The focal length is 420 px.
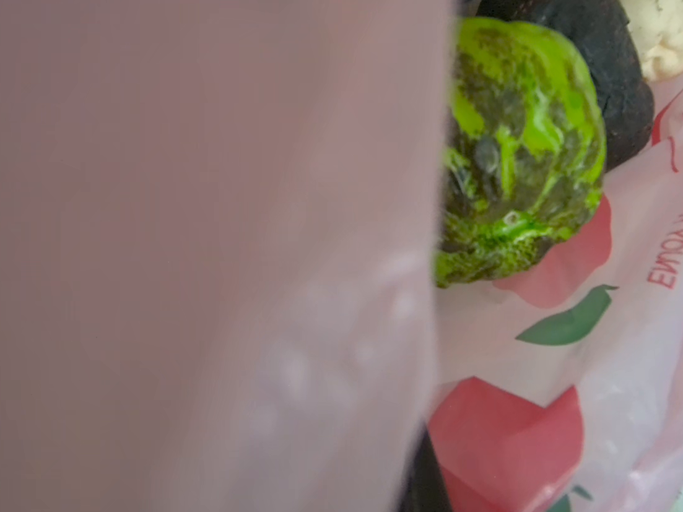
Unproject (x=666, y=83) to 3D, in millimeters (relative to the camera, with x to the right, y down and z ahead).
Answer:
(126, -62, 139)

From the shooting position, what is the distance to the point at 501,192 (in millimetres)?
102

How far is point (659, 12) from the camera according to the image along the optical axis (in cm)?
12.4

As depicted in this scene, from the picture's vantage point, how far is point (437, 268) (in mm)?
115

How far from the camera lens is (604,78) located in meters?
0.117

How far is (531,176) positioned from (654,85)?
3.60 inches

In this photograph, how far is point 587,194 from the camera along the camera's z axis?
10.8 centimetres

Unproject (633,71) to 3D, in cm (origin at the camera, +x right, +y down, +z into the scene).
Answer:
(9.7, -5.7, 12.1)

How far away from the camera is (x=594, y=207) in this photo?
0.111 metres

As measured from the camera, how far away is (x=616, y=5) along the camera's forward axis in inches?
4.67

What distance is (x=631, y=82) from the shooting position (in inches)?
4.75

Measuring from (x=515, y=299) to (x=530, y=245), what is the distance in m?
0.022

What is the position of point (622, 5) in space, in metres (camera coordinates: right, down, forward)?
(0.100, -0.084, 0.127)

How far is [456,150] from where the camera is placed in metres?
0.100

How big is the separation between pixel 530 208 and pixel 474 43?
1.74 inches
